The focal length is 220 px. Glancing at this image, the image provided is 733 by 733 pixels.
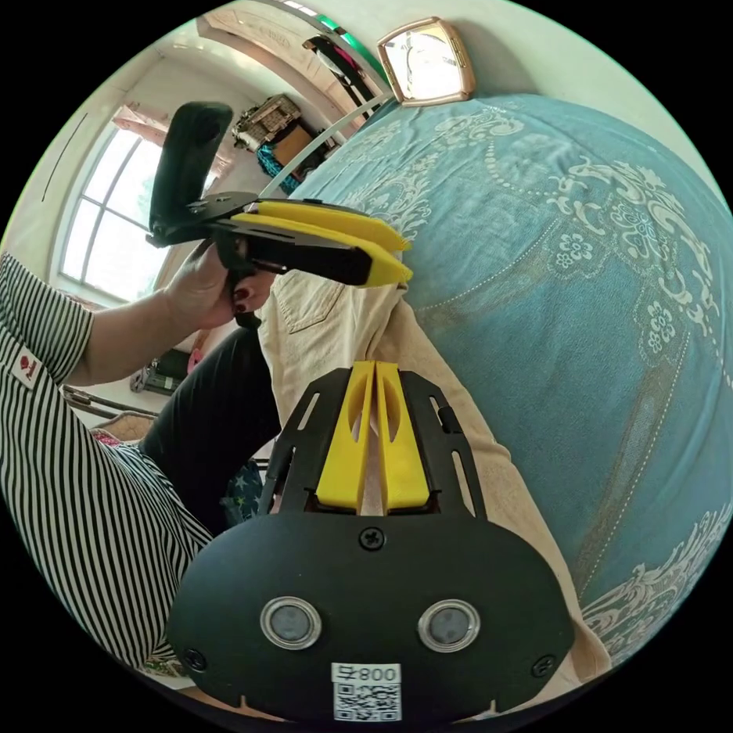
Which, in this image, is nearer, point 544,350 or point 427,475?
point 427,475

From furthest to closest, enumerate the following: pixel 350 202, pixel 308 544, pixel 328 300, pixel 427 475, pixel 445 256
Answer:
pixel 350 202
pixel 328 300
pixel 445 256
pixel 427 475
pixel 308 544

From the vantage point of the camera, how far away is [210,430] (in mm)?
332

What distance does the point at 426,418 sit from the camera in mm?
84

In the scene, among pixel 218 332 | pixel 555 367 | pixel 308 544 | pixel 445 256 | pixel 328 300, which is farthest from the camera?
pixel 218 332

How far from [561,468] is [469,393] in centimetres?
10.3

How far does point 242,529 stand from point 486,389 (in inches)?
7.55

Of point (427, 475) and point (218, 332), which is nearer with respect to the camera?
point (427, 475)

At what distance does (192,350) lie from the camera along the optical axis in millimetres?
3142

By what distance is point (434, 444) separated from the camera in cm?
7.4

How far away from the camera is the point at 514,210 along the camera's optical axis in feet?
0.655

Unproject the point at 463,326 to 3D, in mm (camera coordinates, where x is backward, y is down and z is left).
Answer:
(-205, -40, -96)

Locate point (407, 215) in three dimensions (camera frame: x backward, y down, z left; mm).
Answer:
(-304, -243, -65)

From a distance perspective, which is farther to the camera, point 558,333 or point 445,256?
point 445,256

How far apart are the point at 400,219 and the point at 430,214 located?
0.178 feet

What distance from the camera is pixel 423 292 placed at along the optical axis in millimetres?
244

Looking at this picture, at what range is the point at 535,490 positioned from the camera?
0.124 m

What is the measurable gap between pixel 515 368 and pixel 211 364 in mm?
481

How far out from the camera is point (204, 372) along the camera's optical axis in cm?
36.4

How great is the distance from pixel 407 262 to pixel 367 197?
257mm

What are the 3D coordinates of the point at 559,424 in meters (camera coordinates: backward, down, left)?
(-0.129, 0.044, -0.152)

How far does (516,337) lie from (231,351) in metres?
0.459

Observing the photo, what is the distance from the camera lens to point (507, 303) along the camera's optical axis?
0.602ft
